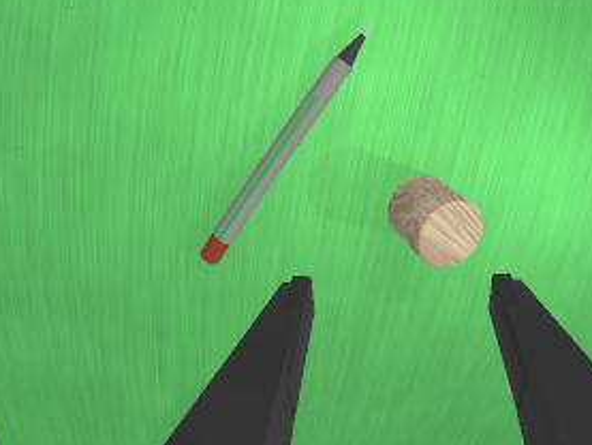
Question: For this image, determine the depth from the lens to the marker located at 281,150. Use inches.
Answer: I'd estimate 9.5 in.

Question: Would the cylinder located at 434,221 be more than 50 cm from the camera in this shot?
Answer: no

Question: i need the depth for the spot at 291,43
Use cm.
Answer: 23.0 cm or so.

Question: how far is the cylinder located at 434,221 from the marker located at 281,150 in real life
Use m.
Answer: Somewhere around 0.086 m.

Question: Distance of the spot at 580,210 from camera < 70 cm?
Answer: yes

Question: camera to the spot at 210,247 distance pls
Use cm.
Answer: Roughly 25.8 cm from the viewpoint.

